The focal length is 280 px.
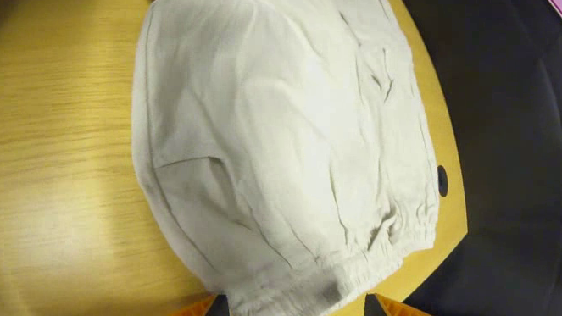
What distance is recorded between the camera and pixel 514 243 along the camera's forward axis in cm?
37.3

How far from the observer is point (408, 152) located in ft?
0.95

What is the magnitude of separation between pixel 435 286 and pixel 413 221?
0.47 metres

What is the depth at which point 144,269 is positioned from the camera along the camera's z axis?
0.394 feet

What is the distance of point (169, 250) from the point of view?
13.2 cm

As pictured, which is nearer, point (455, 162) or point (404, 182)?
point (404, 182)

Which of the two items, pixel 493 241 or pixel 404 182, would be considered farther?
pixel 493 241

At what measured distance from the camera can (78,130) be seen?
113 millimetres

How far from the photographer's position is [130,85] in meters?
0.13

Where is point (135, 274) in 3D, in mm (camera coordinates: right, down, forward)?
(-78, 67, 116)

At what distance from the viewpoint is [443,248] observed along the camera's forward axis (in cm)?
37.2

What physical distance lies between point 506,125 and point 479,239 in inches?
11.22

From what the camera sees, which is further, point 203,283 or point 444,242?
point 444,242

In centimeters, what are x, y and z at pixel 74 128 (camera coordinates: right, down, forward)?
(-10.8, -2.0, 11.1)

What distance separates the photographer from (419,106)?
0.35 meters

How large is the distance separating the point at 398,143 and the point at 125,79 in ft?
0.88

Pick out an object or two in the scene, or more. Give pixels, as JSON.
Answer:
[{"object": "waist", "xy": [332, 275]}]

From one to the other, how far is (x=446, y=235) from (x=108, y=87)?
19.67 inches
